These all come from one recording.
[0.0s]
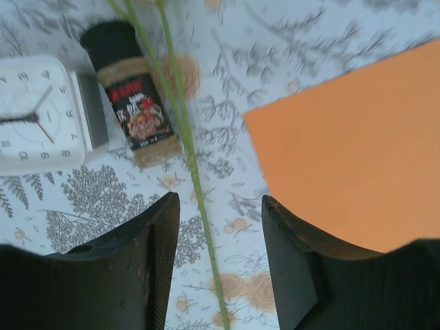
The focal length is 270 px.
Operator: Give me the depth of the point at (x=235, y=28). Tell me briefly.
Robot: Close to 21.6 cm.
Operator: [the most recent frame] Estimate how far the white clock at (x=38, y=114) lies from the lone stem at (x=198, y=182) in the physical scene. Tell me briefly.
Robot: Roughly 13.8 cm.
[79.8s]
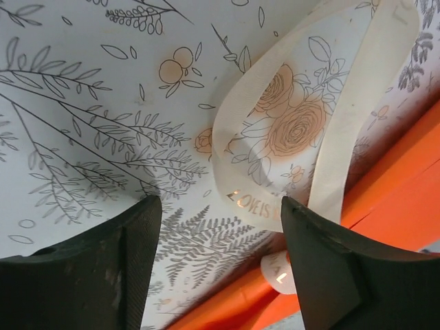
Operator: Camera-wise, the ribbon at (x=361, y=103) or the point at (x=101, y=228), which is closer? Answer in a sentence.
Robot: I'd say the point at (x=101, y=228).
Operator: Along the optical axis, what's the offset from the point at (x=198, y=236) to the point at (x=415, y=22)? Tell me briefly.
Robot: Roughly -4.6 cm.
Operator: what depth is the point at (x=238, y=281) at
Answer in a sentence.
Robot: The point at (x=238, y=281) sits about 24.8 cm away.
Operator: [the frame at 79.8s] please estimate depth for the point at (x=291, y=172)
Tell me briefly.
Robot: About 19.4 cm.
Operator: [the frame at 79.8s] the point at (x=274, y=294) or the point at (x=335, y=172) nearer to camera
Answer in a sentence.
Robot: I'd say the point at (x=335, y=172).
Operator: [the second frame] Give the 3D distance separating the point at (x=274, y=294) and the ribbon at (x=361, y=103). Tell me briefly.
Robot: 18.1 cm or so.
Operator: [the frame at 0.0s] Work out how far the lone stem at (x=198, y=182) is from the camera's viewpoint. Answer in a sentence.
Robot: That's 24.3 cm.
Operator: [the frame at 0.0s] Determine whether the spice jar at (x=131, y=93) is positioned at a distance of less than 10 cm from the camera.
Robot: no
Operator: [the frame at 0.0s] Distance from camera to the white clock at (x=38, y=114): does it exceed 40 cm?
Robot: no
